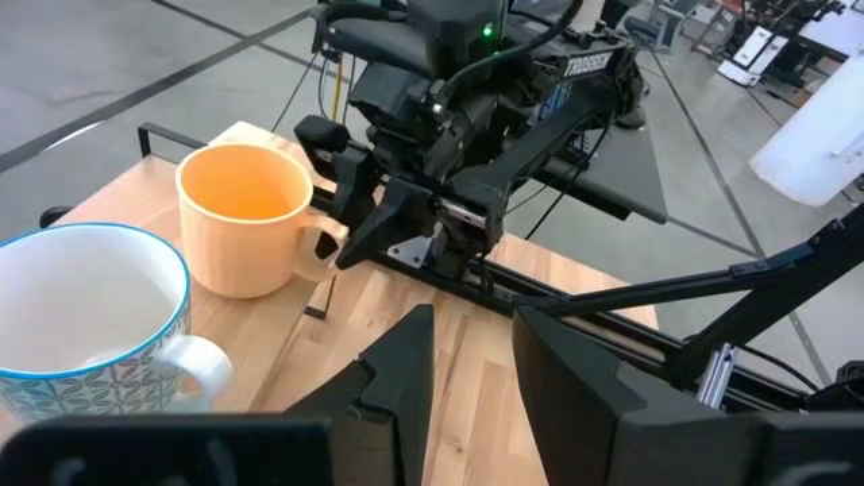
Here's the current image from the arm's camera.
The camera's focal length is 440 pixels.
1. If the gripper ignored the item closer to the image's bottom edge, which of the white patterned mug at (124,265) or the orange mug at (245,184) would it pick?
the orange mug
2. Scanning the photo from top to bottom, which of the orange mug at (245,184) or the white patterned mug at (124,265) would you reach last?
the white patterned mug
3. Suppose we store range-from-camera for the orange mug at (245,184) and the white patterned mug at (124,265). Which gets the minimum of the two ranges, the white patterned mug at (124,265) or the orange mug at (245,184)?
the white patterned mug
